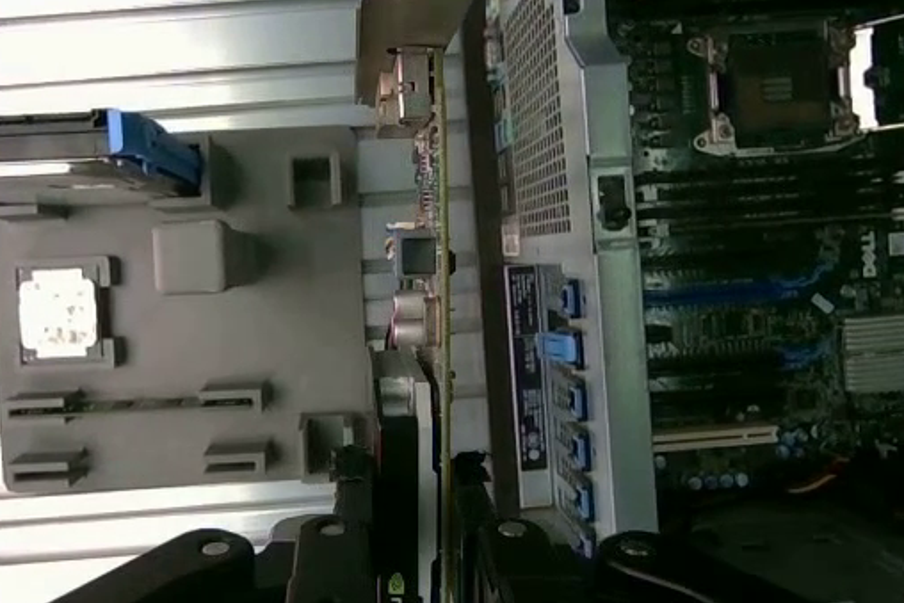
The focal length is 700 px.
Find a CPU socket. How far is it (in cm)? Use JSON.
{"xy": [776, 75], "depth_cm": 40.0}
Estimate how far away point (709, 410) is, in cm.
40.4
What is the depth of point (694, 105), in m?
0.400
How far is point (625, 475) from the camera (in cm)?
25.4
